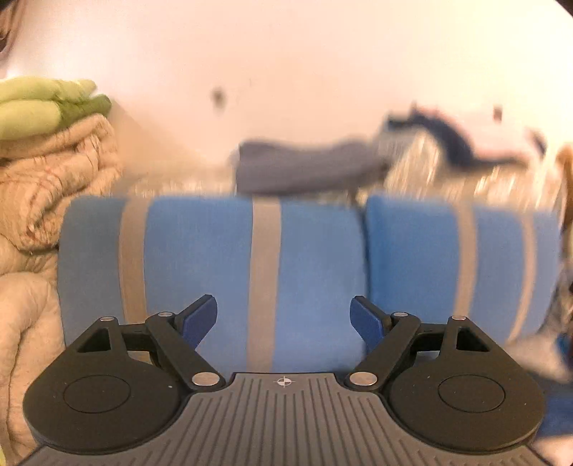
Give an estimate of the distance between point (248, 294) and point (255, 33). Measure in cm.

The Euclidean distance from point (248, 294) to point (255, 33) measures 63.1 cm.

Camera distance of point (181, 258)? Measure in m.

The distance from the camera to point (181, 258) is 0.402 m.

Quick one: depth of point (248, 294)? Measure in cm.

Point (248, 294) appears at a camera distance of 41.6 cm.

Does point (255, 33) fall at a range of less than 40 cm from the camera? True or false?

false

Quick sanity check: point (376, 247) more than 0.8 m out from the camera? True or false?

false

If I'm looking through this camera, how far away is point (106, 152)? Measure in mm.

From the viewpoint of this photo, point (106, 152) is 556 mm away.

